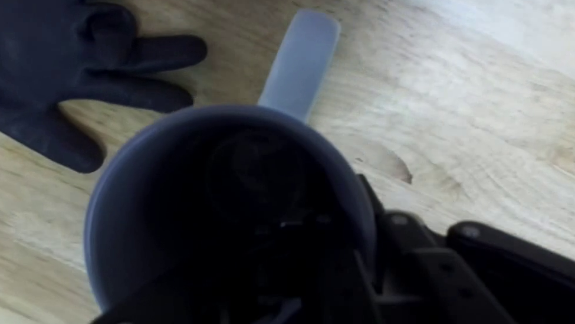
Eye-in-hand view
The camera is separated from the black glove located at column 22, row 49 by 24.8 centimetres.
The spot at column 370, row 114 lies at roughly 27.9 centimetres from the camera.
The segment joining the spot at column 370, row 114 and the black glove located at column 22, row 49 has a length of 21.6 centimetres.
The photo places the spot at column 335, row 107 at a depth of 27.7 centimetres.
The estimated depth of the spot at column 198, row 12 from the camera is 26.3 centimetres.
